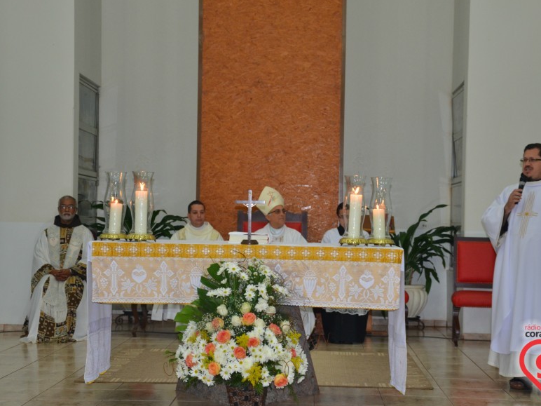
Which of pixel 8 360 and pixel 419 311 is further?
pixel 419 311

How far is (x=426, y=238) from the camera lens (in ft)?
25.9

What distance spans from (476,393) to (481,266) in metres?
2.53

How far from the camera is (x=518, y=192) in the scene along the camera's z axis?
518cm

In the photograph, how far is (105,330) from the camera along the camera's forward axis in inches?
202

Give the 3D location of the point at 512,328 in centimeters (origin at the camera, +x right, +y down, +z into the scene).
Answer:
(191, 99, 525)

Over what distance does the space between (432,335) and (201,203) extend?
122 inches

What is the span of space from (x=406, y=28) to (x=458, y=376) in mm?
4909

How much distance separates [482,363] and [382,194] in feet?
7.95

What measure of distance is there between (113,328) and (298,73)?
13.0 ft

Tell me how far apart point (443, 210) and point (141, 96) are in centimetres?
425

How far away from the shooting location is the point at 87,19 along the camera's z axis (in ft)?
27.9

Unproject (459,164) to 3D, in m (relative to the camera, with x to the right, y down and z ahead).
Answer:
(2.33, -0.47, 8.23)

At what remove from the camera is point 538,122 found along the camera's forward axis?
7518mm

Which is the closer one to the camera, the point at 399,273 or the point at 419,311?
the point at 399,273

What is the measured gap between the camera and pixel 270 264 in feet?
14.7

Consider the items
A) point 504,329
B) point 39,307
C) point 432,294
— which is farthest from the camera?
point 432,294

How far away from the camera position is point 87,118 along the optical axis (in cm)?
866

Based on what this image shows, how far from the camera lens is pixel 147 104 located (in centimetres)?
902

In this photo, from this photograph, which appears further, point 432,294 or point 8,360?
point 432,294

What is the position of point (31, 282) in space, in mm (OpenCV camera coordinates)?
(-2633, 874, 7473)

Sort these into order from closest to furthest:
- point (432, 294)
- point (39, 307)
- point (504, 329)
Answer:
point (504, 329) < point (39, 307) < point (432, 294)

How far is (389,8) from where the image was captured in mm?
8777
